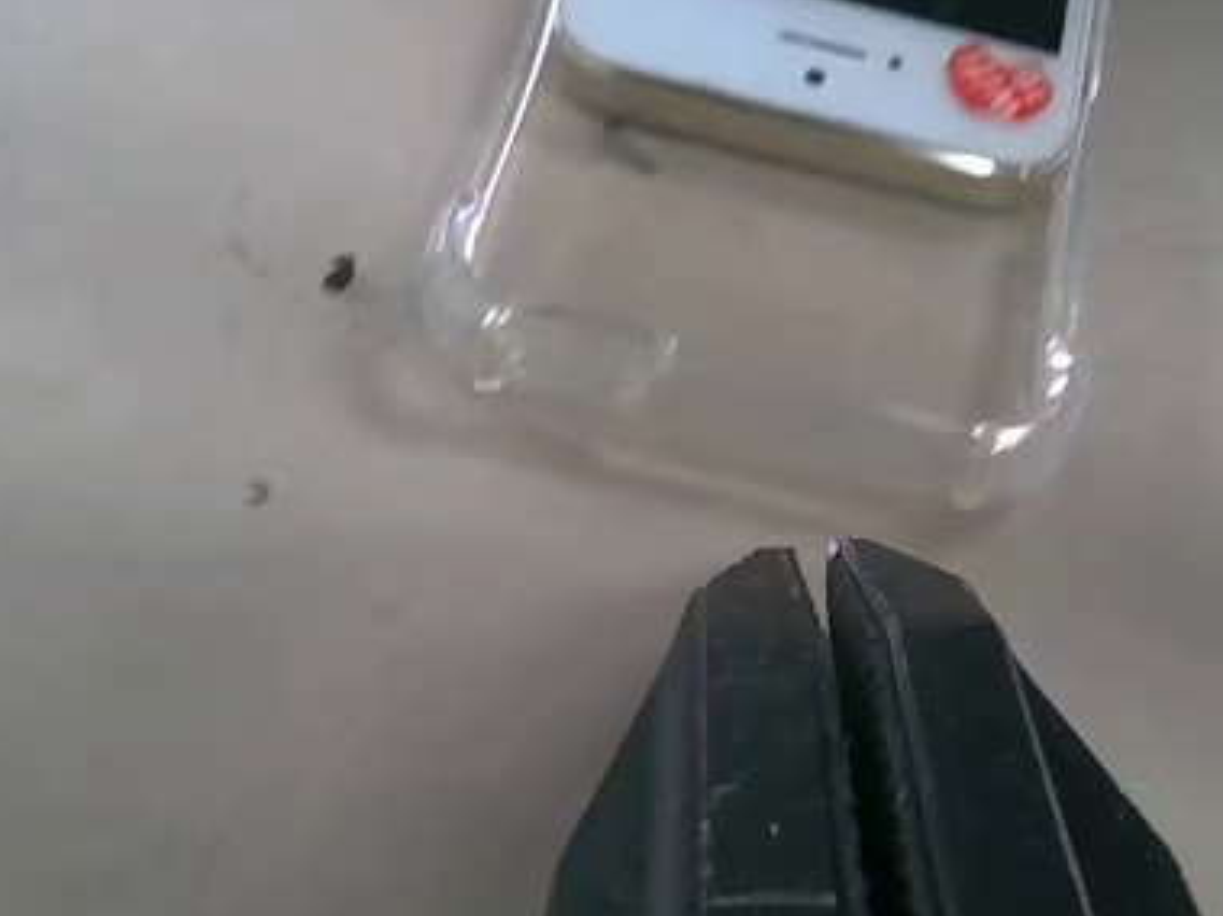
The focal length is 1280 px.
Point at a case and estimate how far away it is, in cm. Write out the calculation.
Position in the image: (759, 340)
Opposite edges: (513, 64), (1076, 314)
Apparent span = √((1076 - 513)² + (314 - 64)²) = 616 px
Real span ≈ 5.9 cm
Depth = focal length · real span / apparent span = 1280 · 5.9 / 616 = 12.3 cm
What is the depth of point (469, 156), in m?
0.119
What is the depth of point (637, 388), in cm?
11.2
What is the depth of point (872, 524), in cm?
11.2
